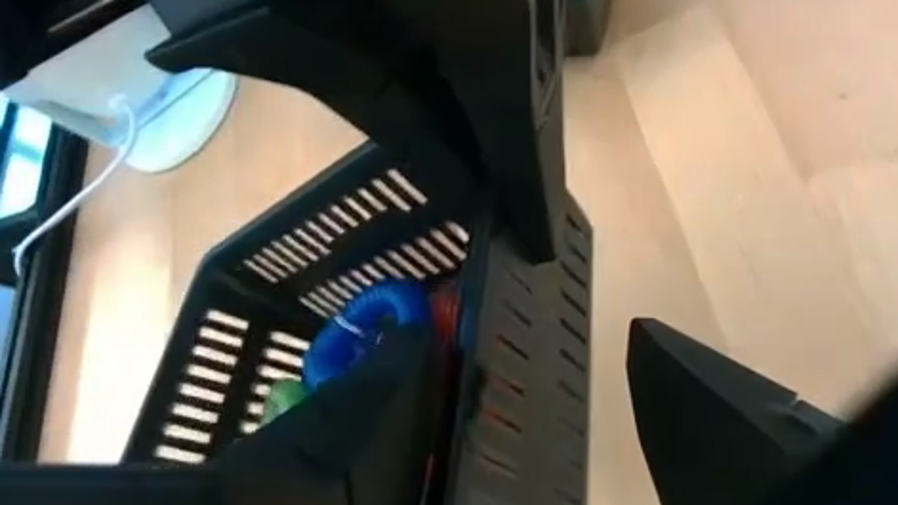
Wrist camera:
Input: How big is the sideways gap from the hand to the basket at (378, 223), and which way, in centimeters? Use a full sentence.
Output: The left-right offset of the basket at (378, 223) with respect to the end effector is 4.0cm left.
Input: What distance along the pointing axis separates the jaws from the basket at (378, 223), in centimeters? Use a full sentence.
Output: Counting only the direction the gripper points, the basket at (378, 223) is ahead of the jaw tips by 8.5cm.
